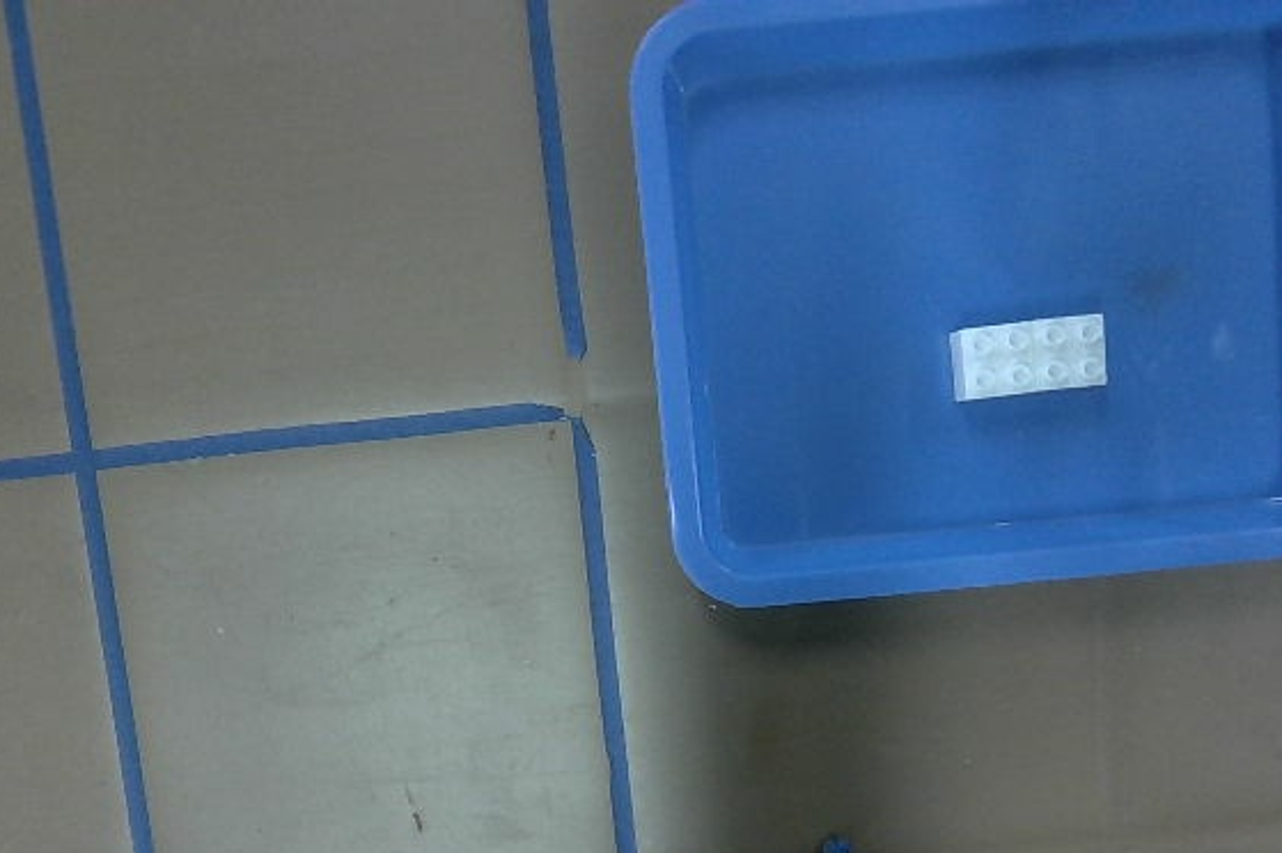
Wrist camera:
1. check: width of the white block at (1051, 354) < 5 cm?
Yes.
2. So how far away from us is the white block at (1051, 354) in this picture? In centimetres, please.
48.5 cm.
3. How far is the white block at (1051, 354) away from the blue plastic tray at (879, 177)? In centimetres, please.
It comes to 11.4 cm.
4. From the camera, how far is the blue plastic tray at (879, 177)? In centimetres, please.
49.5 cm or so.
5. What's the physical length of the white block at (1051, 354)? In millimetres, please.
That's around 69 mm.
